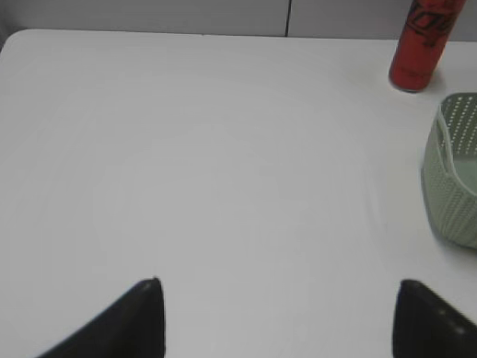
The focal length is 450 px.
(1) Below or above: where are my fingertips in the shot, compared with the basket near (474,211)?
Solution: below
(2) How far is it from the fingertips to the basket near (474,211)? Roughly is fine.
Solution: about 33 centimeters
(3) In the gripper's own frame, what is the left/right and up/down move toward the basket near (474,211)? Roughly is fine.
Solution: 17 centimeters right, 8 centimeters down
